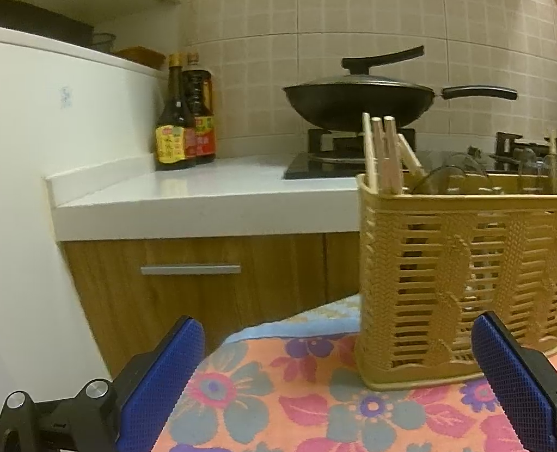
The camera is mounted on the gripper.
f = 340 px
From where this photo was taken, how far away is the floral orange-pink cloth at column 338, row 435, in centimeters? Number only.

18.1

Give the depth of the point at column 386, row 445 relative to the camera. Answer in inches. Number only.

6.6

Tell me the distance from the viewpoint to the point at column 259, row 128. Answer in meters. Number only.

0.947

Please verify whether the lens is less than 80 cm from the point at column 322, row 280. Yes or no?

Yes

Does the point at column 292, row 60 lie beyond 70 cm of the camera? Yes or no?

Yes

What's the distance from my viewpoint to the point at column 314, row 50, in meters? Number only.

0.865

